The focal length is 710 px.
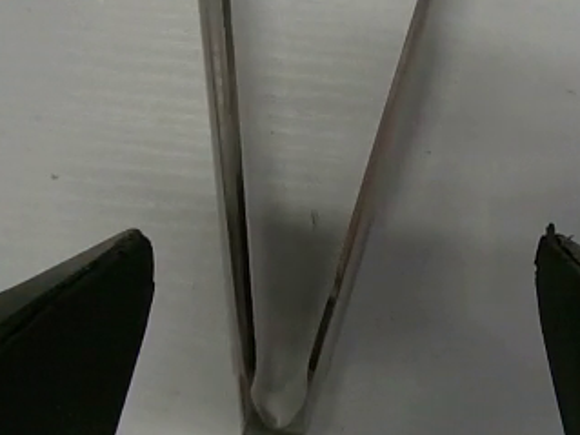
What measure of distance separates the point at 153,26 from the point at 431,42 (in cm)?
7.0

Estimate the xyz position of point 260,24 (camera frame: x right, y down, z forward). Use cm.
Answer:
(-0.7, -4.8, 17.6)

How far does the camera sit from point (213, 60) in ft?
0.59

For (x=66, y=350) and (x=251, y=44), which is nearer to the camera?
(x=66, y=350)

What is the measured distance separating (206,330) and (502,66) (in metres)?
0.11

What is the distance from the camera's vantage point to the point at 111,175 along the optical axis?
0.19 m

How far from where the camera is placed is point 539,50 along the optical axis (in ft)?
0.55

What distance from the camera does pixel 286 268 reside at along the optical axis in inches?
7.68

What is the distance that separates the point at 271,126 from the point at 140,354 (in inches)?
3.00

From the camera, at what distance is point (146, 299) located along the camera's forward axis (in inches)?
5.92

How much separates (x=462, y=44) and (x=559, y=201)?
0.05 metres

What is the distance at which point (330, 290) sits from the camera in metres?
0.20

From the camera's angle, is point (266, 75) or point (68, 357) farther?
point (266, 75)

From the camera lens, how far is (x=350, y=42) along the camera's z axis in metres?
0.17

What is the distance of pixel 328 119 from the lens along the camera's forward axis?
181 mm

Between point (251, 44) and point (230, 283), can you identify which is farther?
point (230, 283)

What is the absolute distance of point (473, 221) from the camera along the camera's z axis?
0.18 meters

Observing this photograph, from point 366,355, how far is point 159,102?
8.8cm

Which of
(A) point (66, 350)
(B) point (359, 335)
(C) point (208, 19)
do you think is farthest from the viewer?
(B) point (359, 335)

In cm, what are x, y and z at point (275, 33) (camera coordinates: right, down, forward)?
(-0.3, -4.6, 17.6)

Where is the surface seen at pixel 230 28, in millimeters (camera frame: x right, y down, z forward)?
(-15, -47, 177)

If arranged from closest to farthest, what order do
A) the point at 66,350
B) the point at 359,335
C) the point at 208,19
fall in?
the point at 66,350 → the point at 208,19 → the point at 359,335

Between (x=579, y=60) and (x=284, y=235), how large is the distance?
0.09m
